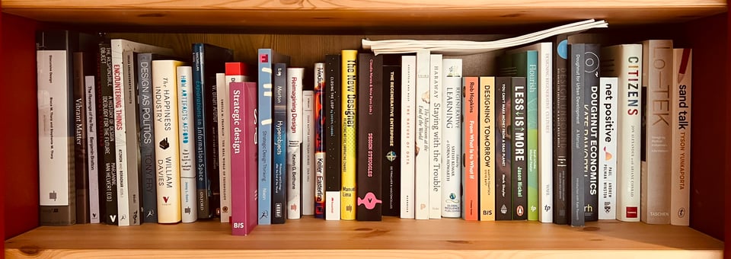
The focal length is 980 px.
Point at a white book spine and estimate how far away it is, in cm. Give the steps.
Position in the image: (546, 132)
Edge pixels: (546, 43), (546, 222)
Apparent span = 222 - 43 = 179 px
Physical span ≈ 23.8 cm
Distance = focal length × physical span / apparent span = 980 × 23.8 / 179 = 130.3 cm
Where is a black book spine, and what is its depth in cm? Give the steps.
Position in the image: (560, 132)
Edge pixels: (560, 36), (562, 223)
Apparent span = √((562 - 560)² + (223 - 36)²) = 187 px
Physical span ≈ 24.7 cm
Distance = focal length × physical span / apparent span = 980 × 24.7 / 187 = 129.4 cm
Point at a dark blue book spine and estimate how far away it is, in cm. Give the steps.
Position in the image: (146, 135)
Edge pixels: (143, 53), (151, 221)
Apparent span = √((151 - 143)² + (221 - 53)²) = 168 px
Physical span ≈ 22.1 cm
Distance = focal length × physical span / apparent span = 980 × 22.1 / 168 = 128.9 cm
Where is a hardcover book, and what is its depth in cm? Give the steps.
Position in the image: (656, 131)
Edge pixels: (655, 222), (658, 39)
Apparent span = √((658 - 655)² + (222 - 39)²) = 183 px
Physical span ≈ 24.4 cm
Distance = focal length × physical span / apparent span = 980 × 24.4 / 183 = 130.7 cm
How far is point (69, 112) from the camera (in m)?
1.289
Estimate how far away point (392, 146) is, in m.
1.311
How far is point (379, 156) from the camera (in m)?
1.301
